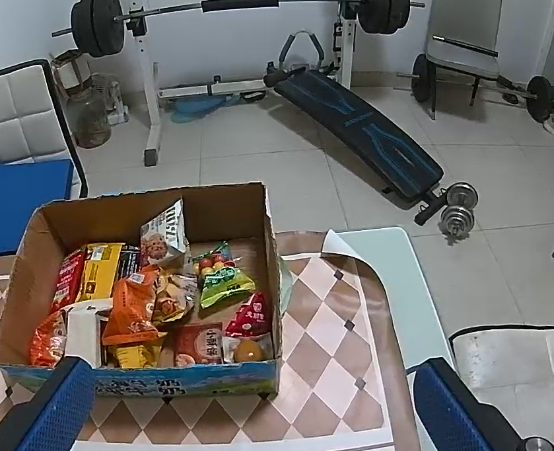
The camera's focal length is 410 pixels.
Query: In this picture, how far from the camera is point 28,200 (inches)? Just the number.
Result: 38.6
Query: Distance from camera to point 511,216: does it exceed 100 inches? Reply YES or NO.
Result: NO
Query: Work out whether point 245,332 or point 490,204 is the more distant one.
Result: point 490,204
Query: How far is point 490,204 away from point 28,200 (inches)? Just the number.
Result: 71.9
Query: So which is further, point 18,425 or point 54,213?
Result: point 54,213
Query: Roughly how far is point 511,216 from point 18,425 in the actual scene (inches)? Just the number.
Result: 76.8
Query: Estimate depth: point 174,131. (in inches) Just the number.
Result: 81.9
